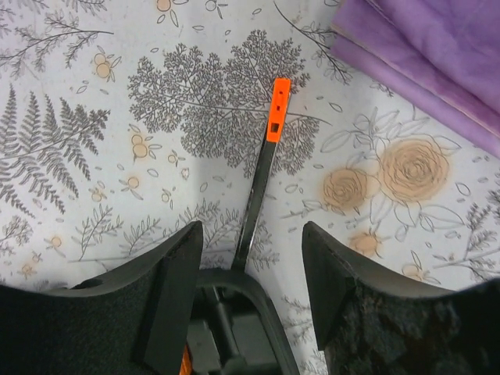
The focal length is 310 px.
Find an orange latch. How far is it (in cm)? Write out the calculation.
Pixel: (282, 83)
Edges: (272, 141), (284, 78)
Span in the image = sqrt((284 - 272)^2 + (141 - 78)^2) = 64 px
Real span: about 3.8 cm
Distance = focal length * real span / span in the image = 310 * 3.8 / 64 = 18.4 cm
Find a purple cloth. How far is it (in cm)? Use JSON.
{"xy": [369, 23], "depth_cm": 16.1}
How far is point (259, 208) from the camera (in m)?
0.20
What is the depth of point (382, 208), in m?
0.19
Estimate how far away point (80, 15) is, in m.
0.20
